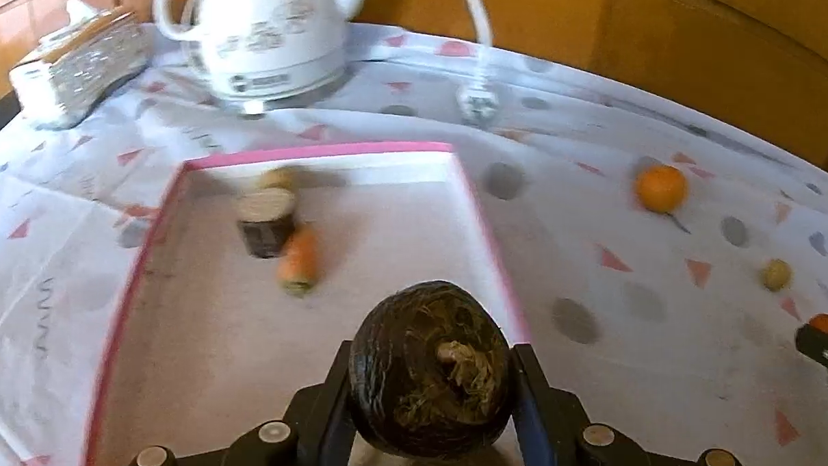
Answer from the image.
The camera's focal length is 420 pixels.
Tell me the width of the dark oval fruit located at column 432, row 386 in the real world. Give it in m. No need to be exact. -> 0.04 metres
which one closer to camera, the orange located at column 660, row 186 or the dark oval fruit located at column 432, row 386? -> the dark oval fruit
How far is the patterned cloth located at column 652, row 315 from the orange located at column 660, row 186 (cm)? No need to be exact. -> 11 centimetres
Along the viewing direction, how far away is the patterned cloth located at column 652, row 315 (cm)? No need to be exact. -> 23 centimetres
